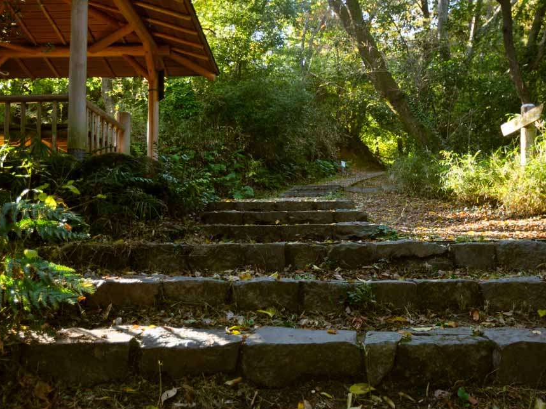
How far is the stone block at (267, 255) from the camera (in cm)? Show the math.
Endpoints: (244, 256), (285, 256)
Physical size ≈ 30.8 cm
Apparent size = 285 − 244 = 41 px
Focal length ≈ 450 px
Depth = focal length × physical size / apparent size = 450 × 30.8 / 41 = 338.0 cm
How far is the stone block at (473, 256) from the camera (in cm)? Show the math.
Endpoints: (451, 256), (496, 256)
Physical size ≈ 34.8 cm
Apparent size = 496 − 451 = 45 px
Depth = focal length × physical size / apparent size = 450 × 34.8 / 45 = 348.0 cm
